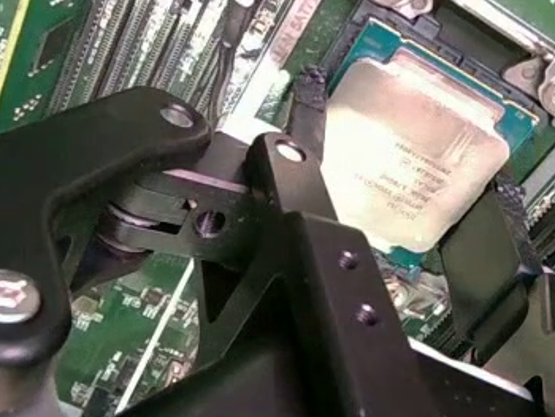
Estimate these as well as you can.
<question>Range to the cpu at column 419, row 181?
(A) 0.488 metres (B) 0.144 metres (C) 0.217 metres (D) 0.325 metres</question>
<answer>B</answer>
<question>So how far away from us is pixel column 382, row 411 in this picture?
(A) 0.065 metres (B) 0.130 metres (C) 0.263 metres (D) 0.528 metres</question>
<answer>A</answer>
<question>Farther one, pixel column 473, row 68 or pixel column 21, row 308?
(A) pixel column 473, row 68 (B) pixel column 21, row 308</question>
<answer>A</answer>
<question>I'd like the distance from the camera to pixel column 124, row 51.
(A) 1.299 metres (B) 0.303 metres (C) 0.146 metres (D) 0.627 metres</question>
<answer>C</answer>
<question>Straight-line distance, pixel column 541, row 92 to the cpu at column 419, row 181?
(A) 0.034 metres (B) 0.016 metres (C) 0.069 metres</question>
<answer>A</answer>
<question>Tell me the distance from the viewpoint to pixel column 541, row 92.
(A) 0.134 metres (B) 0.071 metres (C) 0.020 metres (D) 0.037 metres</question>
<answer>A</answer>
<question>How far apart are pixel column 473, row 68 and pixel column 21, row 308 in real space, point to point?
(A) 0.294 metres (B) 0.108 metres (C) 0.065 metres (D) 0.178 metres</question>
<answer>B</answer>
